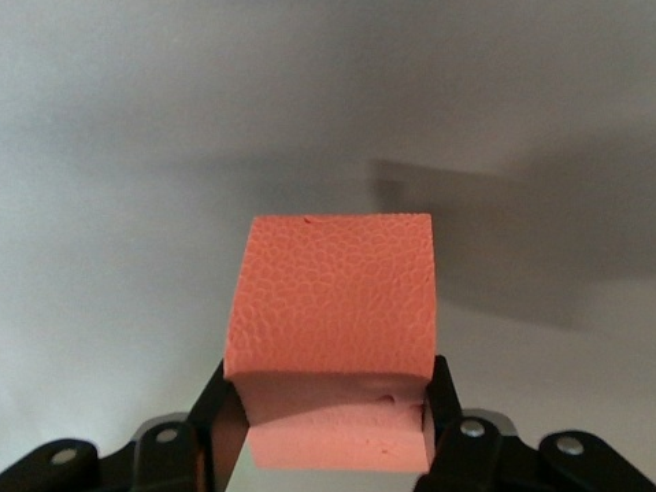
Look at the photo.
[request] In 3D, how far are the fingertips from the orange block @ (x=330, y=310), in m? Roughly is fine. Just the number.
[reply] 0.03
